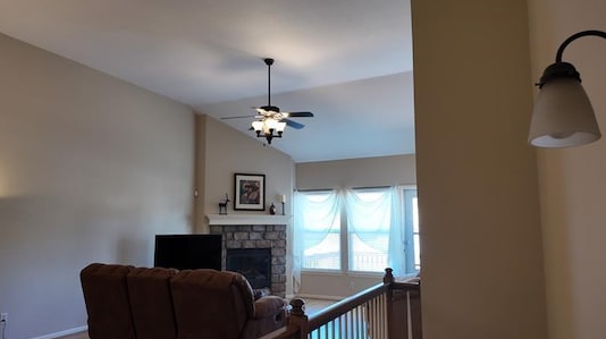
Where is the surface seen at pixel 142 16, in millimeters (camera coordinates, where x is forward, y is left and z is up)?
(4188, 1594, 1518)

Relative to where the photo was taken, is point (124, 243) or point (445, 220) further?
point (124, 243)

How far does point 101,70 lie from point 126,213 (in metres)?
2.05

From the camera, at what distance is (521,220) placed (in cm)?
236

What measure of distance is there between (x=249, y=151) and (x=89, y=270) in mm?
4097

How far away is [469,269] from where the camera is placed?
244 cm

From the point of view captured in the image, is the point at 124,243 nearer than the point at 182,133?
Yes

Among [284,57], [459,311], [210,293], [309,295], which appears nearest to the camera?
[459,311]

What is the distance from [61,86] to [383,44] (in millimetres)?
3973

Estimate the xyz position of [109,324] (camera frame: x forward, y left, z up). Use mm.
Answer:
(4276, 2003, -1609)

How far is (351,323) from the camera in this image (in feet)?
7.90

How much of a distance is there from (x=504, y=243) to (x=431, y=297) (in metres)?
0.52

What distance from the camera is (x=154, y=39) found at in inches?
185

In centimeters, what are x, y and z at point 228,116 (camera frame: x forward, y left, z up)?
(751, 133, 95)

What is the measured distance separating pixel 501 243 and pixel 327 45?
3137 millimetres

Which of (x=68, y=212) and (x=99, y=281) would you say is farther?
(x=68, y=212)

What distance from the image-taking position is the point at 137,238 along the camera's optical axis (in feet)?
20.7

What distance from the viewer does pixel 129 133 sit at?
6.26 metres

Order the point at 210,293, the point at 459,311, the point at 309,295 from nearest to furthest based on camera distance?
1. the point at 459,311
2. the point at 210,293
3. the point at 309,295

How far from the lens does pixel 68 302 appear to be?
5.18 m

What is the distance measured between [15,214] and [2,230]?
0.70 feet

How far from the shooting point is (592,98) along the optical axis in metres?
1.42

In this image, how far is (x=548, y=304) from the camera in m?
2.21
